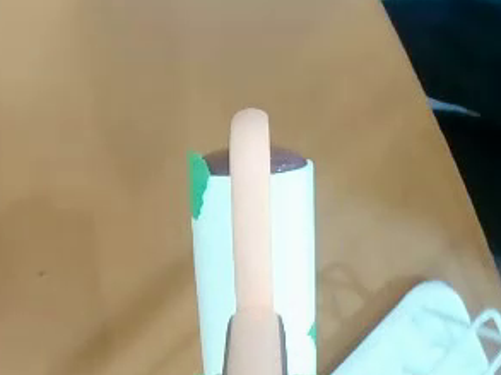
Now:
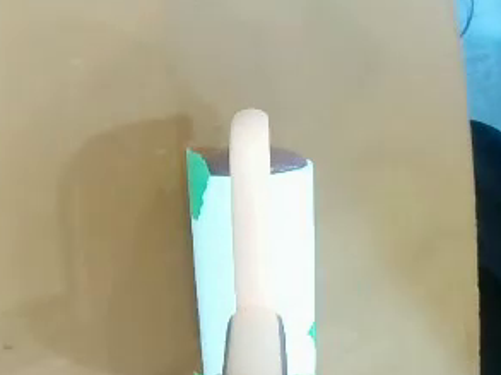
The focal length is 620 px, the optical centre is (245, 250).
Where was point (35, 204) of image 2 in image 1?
[28, 165]
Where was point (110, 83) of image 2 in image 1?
[55, 61]
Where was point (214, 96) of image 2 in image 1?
[139, 44]
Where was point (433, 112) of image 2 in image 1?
out of view
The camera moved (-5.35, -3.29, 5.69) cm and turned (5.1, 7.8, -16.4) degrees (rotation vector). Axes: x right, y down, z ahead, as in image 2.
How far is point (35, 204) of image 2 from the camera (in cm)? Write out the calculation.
Match in image 1: (28, 165)
Lens distortion: too large to triangulate
Depth by eye ≈ 21.7 cm
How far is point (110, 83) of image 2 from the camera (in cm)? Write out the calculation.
Match in image 1: (55, 61)
Lens distortion: too large to triangulate
Depth by eye ≈ 21.9 cm
